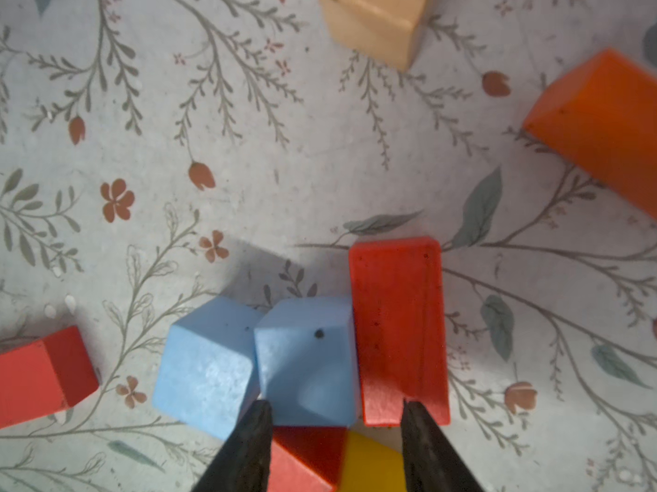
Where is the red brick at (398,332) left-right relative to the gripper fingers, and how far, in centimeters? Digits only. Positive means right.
2.0
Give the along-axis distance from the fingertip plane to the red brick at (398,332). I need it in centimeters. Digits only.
1.7
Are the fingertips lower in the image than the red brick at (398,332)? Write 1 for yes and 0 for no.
1
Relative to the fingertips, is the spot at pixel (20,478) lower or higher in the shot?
lower
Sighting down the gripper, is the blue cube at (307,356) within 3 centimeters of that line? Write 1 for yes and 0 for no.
1
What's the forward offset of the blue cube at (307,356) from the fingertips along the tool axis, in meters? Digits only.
0.007
